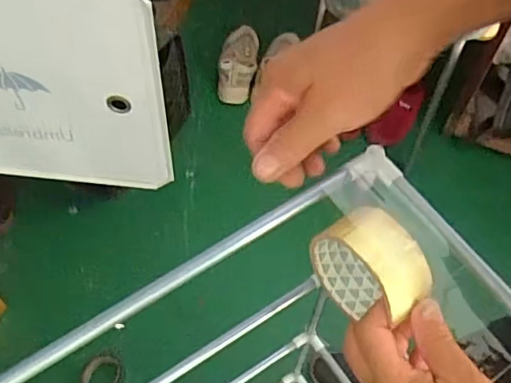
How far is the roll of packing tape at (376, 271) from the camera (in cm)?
40.2
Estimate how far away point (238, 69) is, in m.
1.530
